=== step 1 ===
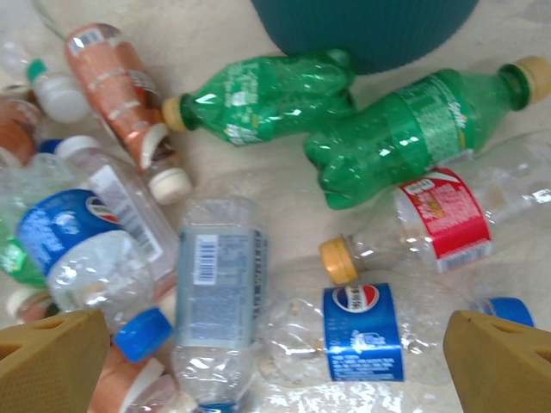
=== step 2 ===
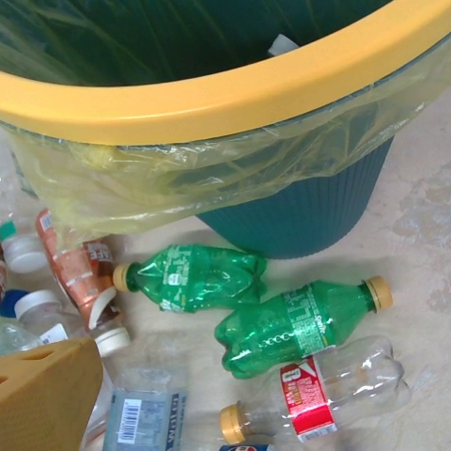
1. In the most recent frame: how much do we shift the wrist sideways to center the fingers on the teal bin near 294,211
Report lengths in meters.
right by 0.006 metres
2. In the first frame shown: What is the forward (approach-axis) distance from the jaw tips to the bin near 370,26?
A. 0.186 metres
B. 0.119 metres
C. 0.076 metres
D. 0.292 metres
A.
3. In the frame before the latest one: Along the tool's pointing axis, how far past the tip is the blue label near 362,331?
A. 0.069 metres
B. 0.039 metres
A.
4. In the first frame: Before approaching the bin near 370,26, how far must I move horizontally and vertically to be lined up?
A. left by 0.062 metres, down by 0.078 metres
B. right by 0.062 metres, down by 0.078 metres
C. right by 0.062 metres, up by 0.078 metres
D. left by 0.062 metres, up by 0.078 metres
C.
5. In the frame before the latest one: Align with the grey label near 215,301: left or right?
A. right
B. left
B.
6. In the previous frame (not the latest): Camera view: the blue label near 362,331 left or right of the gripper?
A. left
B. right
B.
